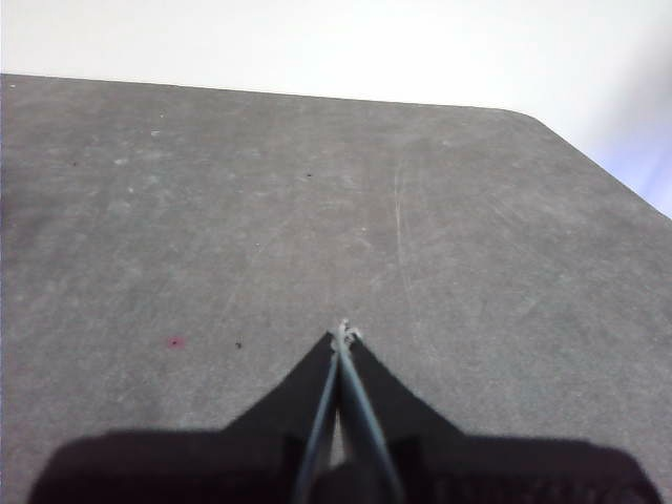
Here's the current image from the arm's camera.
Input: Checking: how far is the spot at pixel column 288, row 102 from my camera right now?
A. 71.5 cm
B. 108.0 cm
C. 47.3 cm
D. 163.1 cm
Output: A. 71.5 cm
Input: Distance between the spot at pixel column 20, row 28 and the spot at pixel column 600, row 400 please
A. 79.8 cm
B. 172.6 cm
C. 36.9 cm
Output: A. 79.8 cm
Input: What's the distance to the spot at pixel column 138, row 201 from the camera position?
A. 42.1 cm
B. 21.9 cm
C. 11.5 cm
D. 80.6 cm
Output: A. 42.1 cm
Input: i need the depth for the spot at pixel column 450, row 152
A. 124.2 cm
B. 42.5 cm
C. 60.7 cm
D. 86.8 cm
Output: C. 60.7 cm
